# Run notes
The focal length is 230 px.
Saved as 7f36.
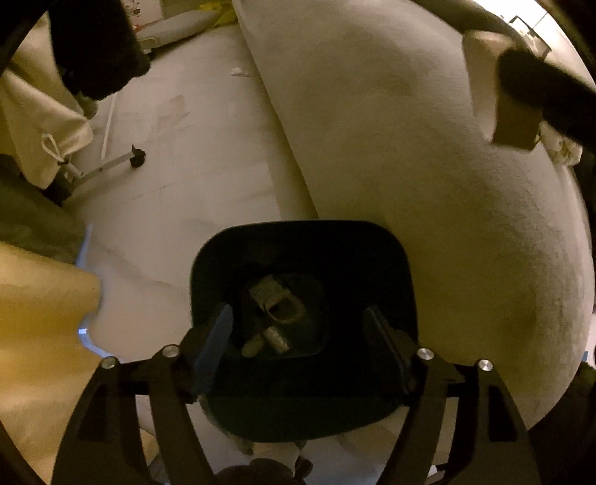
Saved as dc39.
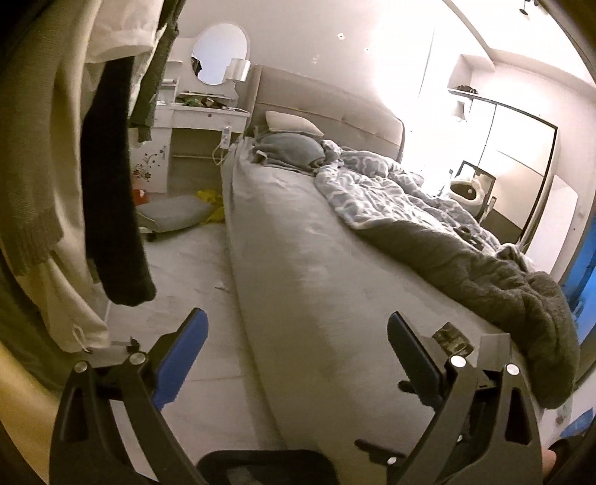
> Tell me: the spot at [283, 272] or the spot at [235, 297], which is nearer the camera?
the spot at [283, 272]
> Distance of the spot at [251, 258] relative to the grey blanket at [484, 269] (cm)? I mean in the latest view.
~70.2 cm
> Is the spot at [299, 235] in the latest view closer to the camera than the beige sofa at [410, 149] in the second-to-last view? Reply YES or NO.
NO
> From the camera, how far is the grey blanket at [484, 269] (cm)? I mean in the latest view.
~49.2 cm
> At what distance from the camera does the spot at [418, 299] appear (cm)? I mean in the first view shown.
~21.0 cm
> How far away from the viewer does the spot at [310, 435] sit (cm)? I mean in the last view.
~29.2 cm
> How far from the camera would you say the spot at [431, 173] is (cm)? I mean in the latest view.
~216.3 cm
